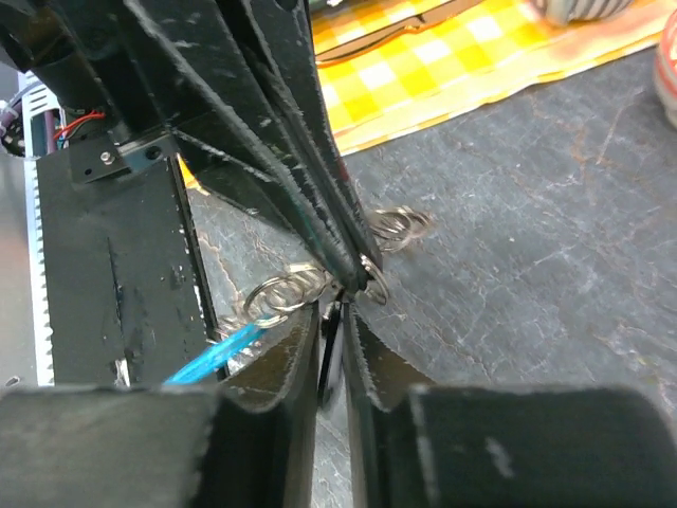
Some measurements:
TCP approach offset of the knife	32.8 centimeters.
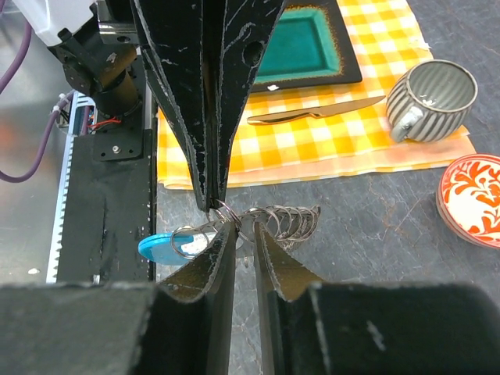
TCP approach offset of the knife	30.6 centimeters.
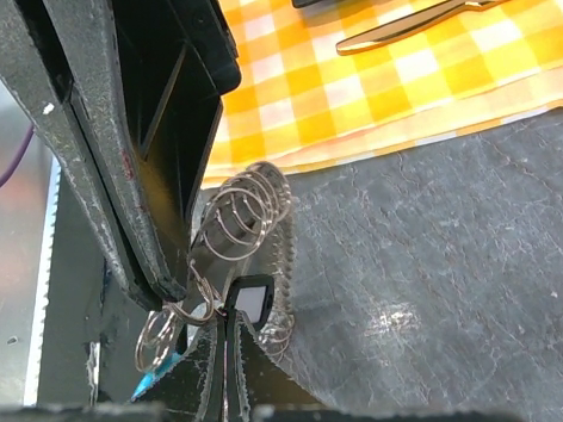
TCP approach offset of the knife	27.3 centimeters.
